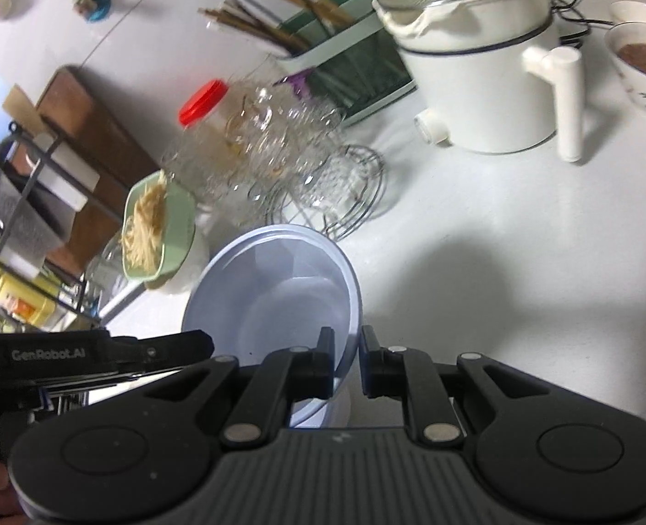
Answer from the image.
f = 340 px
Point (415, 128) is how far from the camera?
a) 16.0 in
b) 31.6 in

a)

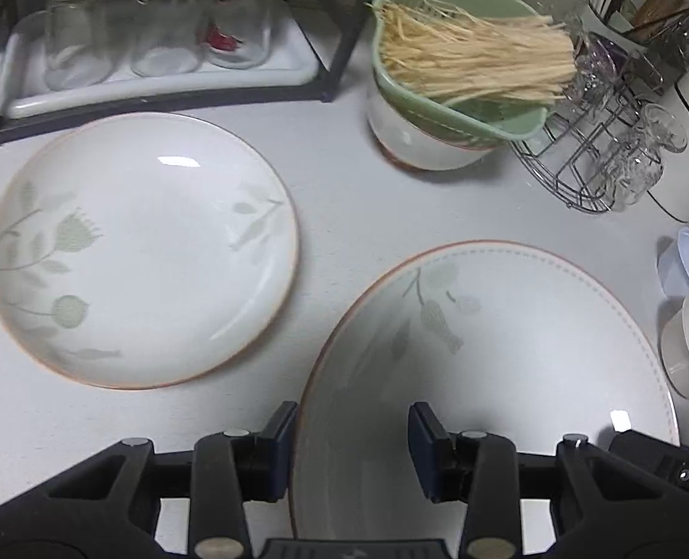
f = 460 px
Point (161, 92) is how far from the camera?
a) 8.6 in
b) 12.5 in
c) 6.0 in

b)

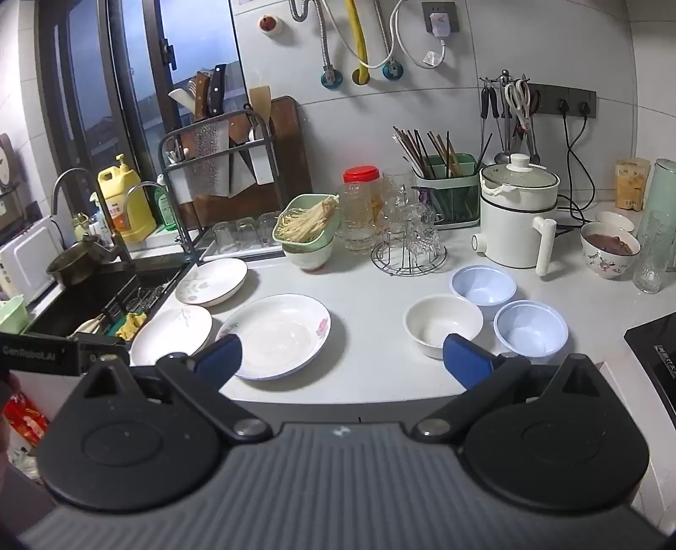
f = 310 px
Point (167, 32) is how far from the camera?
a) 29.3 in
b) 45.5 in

a)

